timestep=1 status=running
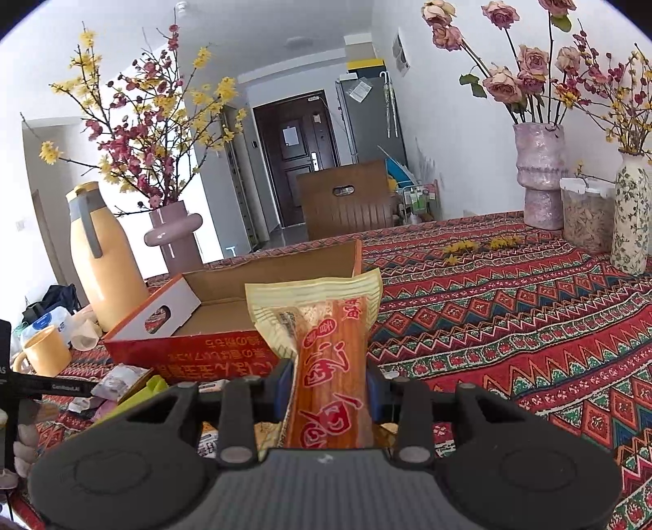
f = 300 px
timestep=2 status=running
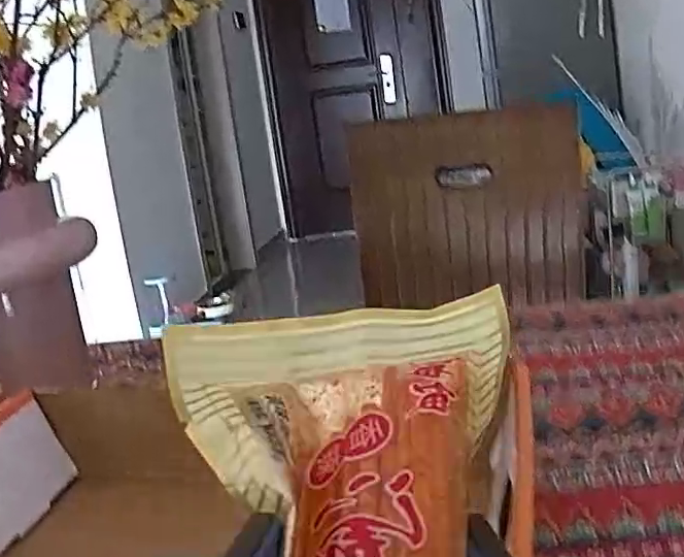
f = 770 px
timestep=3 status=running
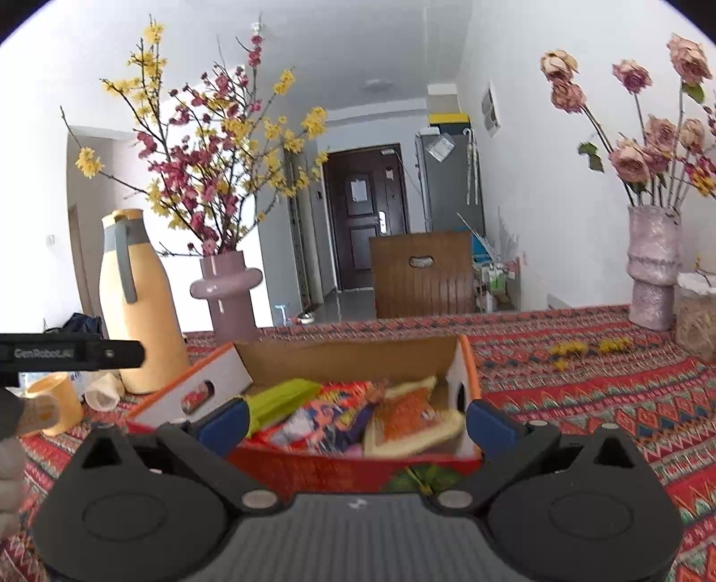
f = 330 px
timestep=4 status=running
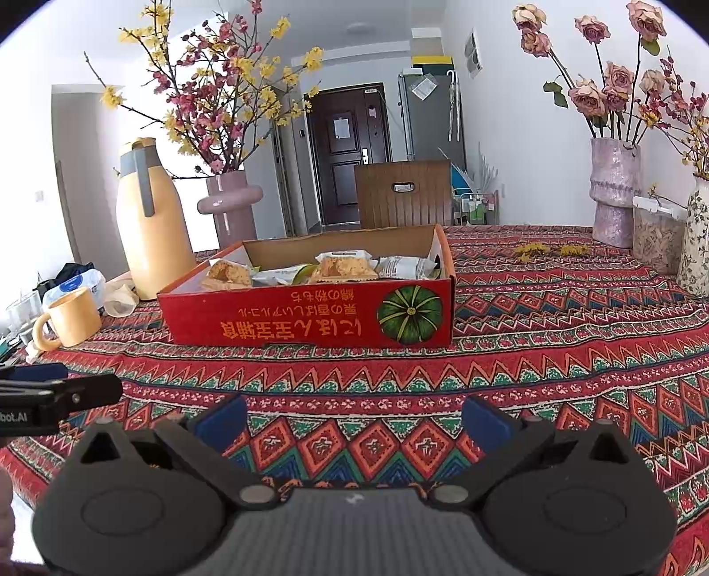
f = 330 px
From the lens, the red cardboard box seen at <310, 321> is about 31 cm away.
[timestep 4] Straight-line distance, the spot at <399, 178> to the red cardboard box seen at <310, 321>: 111 cm.
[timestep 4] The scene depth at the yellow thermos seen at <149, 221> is 48 cm.
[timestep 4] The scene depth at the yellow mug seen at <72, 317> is 40 cm.
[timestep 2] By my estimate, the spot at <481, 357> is 16 cm from the camera.
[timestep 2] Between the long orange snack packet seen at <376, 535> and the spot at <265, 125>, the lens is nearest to the long orange snack packet seen at <376, 535>.
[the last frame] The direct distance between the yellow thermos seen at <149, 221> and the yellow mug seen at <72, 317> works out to 22 cm.
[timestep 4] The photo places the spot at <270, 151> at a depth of 317 cm.
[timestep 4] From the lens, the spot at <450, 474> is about 18 cm away.
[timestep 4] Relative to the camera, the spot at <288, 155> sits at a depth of 359 cm.
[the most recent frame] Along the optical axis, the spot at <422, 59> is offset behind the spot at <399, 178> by 119 cm.
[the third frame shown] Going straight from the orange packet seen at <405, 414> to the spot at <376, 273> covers 100 cm.
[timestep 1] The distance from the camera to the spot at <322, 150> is 443 cm.
